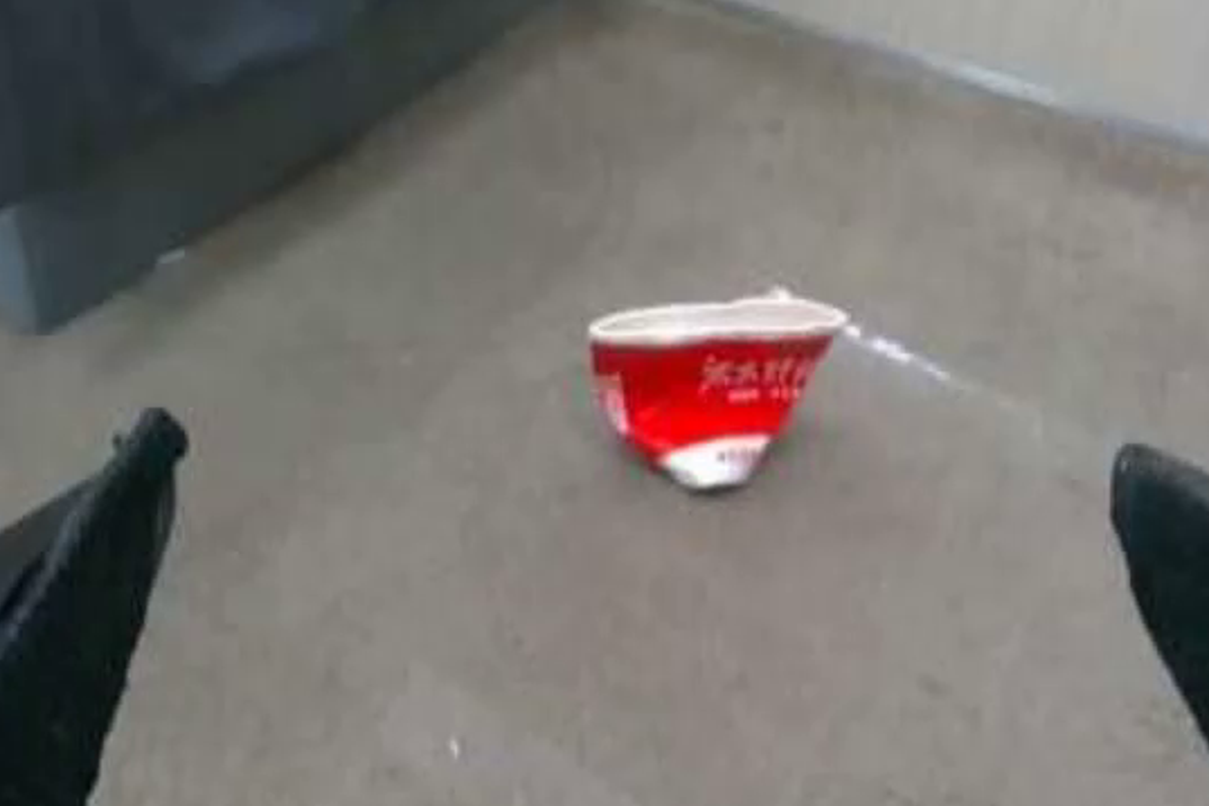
Q: how long is the crushed red-and-white cup
A: I'd put the crushed red-and-white cup at 0.133 m.
